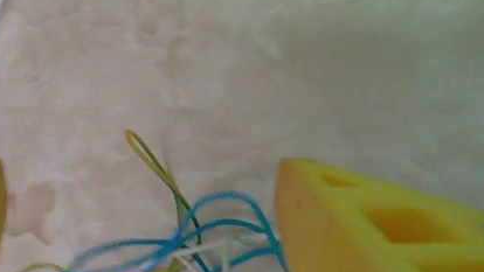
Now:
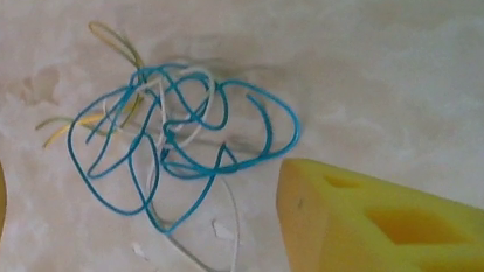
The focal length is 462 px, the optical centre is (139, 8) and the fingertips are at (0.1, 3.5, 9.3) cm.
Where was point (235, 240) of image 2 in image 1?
out of view
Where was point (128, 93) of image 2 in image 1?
[158, 254]
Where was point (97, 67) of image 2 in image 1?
[112, 197]
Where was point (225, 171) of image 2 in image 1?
out of view
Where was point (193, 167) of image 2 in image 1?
out of view
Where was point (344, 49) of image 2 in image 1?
out of view
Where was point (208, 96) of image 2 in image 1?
out of view
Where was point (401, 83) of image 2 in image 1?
out of view
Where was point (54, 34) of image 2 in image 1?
[58, 138]
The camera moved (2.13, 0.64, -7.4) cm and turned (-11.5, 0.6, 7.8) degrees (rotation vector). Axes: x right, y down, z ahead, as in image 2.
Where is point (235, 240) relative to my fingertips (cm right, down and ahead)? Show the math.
In image 1: out of view, so can't triangulate
Depth ≈ 20.3 cm
Right of the camera = (x − centre x) × depth ÷ focal length = (235 − 139) × 20.3 ÷ 462 = 4.2 cm
Down from the camera = (y − centre y) × depth ÷ focal length = (240 − 8) × 20.3 ÷ 462 = 10.2 cm
Offset = (right, down, depth) − fingertips = (4.2, 10.2, 20.3) − (0.1, 3.5, 9.3) = (4.1, 6.7, 11.0) cm
Would closing now pinch that exact spot? no
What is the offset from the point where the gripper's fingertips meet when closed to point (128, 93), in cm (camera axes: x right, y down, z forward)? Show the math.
In image 1: (158, 254)
Lens distortion: small
Without the rotation = (158, 254) rotated by (11.5, -0.6, -7.8) degrees = (176, 141)
Shift in x = 176 − 128 = 48 px
Pixels from centre = 176 − 139 = 37 px
Depth = (focal length × move right − pixels from centre × move ahead) ÷ shift = (462 × 2.13 − 37 × (-7.4)) ÷ 48 = (984.06 − (-273.8)) ÷ 48 = 1257.86 ÷ 48 = 26.2 cm
Right of the camera = (x − centre x) × depth ÷ focal length = (128 − 139) × 26.2 ÷ 462 = -0.6 cm
Down from the camera = (y − centre y) × depth ÷ focal length = (93 − 8) × 26.2 ÷ 462 = 4.8 cm
Offset = (right, down, depth) − fingertips = (-0.6, 4.8, 26.2) − (0.1, 3.5, 9.3) = (-0.7, 1.3, 16.9) cm
Would closing now pinch that exact spot? no
